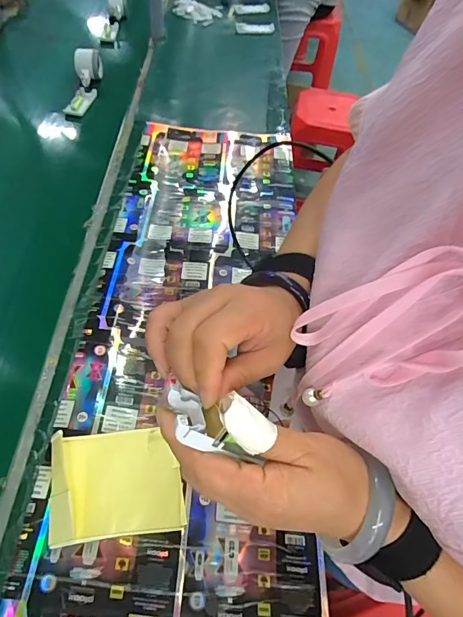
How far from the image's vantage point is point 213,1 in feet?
4.053

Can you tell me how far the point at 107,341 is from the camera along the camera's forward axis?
52.5cm

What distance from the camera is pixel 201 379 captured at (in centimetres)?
23.3

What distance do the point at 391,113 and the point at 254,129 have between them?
69.6cm

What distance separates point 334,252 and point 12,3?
1446 mm

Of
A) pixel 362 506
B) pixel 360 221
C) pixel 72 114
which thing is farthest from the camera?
pixel 72 114

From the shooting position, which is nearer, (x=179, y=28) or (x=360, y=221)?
(x=360, y=221)

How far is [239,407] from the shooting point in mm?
214

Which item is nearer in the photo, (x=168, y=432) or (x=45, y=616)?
(x=168, y=432)

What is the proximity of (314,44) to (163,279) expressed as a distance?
2.169 meters

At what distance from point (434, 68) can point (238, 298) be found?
0.154m

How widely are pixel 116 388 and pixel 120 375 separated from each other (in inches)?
0.75

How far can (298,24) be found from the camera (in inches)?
53.99

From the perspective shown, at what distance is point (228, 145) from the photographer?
82.9 cm

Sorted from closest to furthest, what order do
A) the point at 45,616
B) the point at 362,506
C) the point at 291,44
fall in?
the point at 362,506
the point at 45,616
the point at 291,44

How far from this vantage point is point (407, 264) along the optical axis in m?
0.219

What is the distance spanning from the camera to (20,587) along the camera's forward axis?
351mm

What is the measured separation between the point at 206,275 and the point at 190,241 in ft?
0.249

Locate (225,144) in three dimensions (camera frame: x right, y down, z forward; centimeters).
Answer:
(-1.7, -33.0, 82.9)

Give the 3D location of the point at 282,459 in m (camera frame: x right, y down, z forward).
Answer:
(0.028, 0.086, 0.222)

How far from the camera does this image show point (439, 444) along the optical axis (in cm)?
19.5

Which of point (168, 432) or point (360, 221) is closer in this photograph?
point (168, 432)

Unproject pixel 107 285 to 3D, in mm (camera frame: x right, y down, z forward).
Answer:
(-188, -33, 584)
